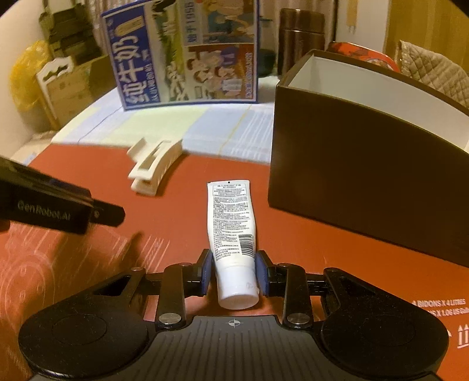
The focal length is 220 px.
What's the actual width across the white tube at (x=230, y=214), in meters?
0.030
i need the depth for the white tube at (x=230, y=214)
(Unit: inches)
6.7
